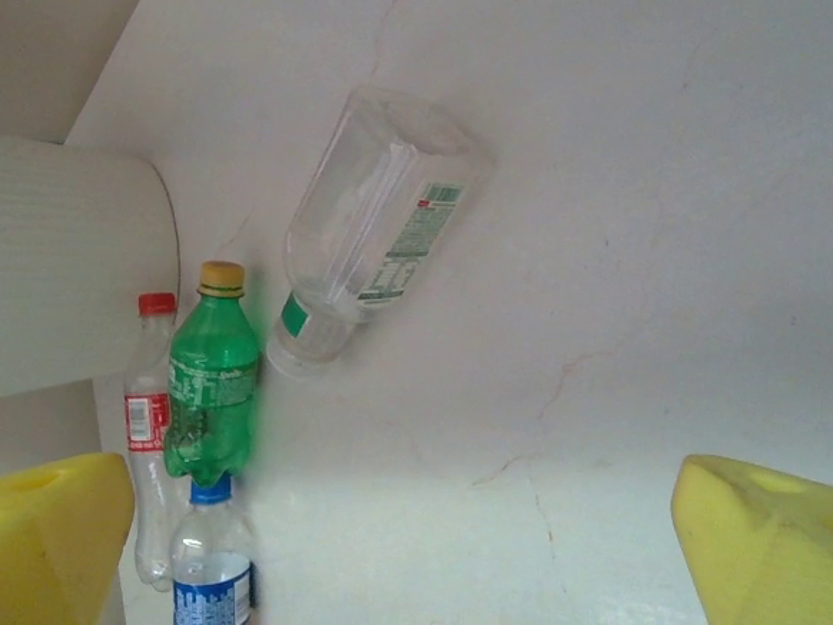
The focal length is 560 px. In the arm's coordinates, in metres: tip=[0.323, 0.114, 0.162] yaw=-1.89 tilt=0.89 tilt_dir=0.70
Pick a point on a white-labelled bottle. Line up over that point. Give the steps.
White-labelled bottle: pixel (212, 542)
Spot straight below the gripper: (707, 365)
Error right in the image ~ -0.326 m
Error up in the image ~ -0.178 m
Image right, in the arm's axes = (cos(yaw), sin(yaw)) = (cos(-1.89), sin(-1.89)) = (-0.314, -0.949)
Image up, in the arm's axes = (-sin(yaw), cos(yaw)) = (0.949, -0.314)
Move = error right * image right + error up * image up = -0.326 * (-0.314, -0.949) + (-0.178) * (0.949, -0.314) = (-0.067, 0.365) m
Target = tip + move = (0.323, 0.114) + (-0.067, 0.365) = (0.256, 0.479) m
Length of the move = sqrt((-0.067)**2 + 0.365**2) = 0.371 m
Lined up to begin with (within 0.02 m)? 0.371 >= 0.02, so no
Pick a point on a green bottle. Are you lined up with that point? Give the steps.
Green bottle: pixel (215, 353)
Spot straight below the gripper: (707, 365)
Error right in the image ~ -0.303 m
Error up in the image ~ -0.031 m (as if seen from straight overhead; perspective puts the point's pixel above the landing spot)
Image right, in the arm's axes = (cos(yaw), sin(yaw)) = (cos(-1.89), sin(-1.89)) = (-0.314, -0.949)
Image up, in the arm's axes = (-sin(yaw), cos(yaw)) = (0.949, -0.314)
Move = error right * image right + error up * image up = -0.303 * (-0.314, -0.949) + (-0.031) * (0.949, -0.314) = (0.066, 0.297) m
Target = tip + move = (0.323, 0.114) + (0.066, 0.297) = (0.389, 0.411) m
Length of the move = sqrt(0.066**2 + 0.297**2) = 0.304 m
Lined up (within 0.02 m)? 0.304 >= 0.02, so no
